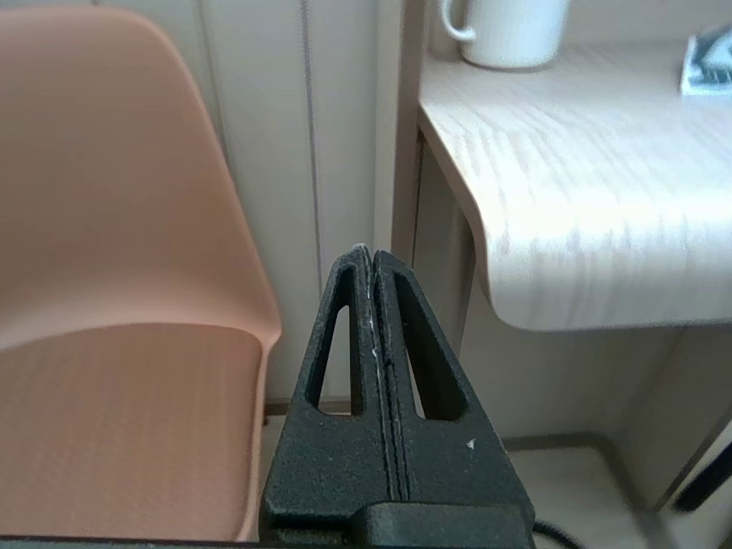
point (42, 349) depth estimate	23 in.
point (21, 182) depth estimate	20 in.
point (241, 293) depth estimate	25 in.
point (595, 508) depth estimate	36 in.
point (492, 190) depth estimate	12 in.
